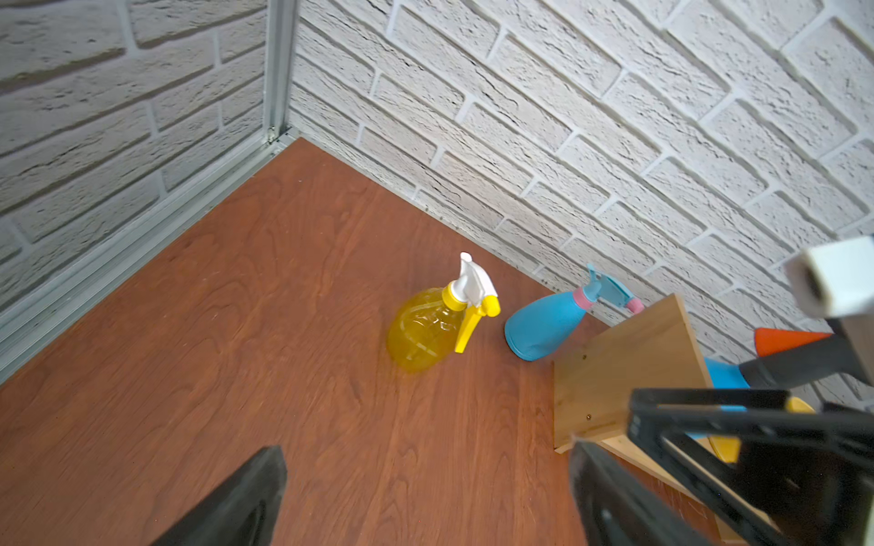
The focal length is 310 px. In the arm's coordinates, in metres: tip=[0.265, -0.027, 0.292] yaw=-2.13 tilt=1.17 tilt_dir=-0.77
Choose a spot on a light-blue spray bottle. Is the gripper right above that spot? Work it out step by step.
Light-blue spray bottle: at (543, 326)
Where the gripper would land: (302, 508)
Error right in the picture ~ 0.297 m
Error up in the picture ~ 0.220 m
Picture right, in the arm's axes = (cos(yaw), sin(yaw)) = (cos(-2.13), sin(-2.13)) = (-0.531, -0.848)
Picture up, in the arm's axes = (-sin(yaw), cos(yaw)) = (0.848, -0.531)
Move = error right * picture right + error up * picture up = 0.297 * (-0.531, -0.848) + 0.220 * (0.848, -0.531) = (0.029, -0.369) m
Target = tip + move = (0.265, -0.027) + (0.029, -0.369) = (0.294, -0.396) m
Distance to move = sqrt(0.029**2 + (-0.369)**2) = 0.370 m
Lined up (within 0.02 m)? 0.370 >= 0.02, so no
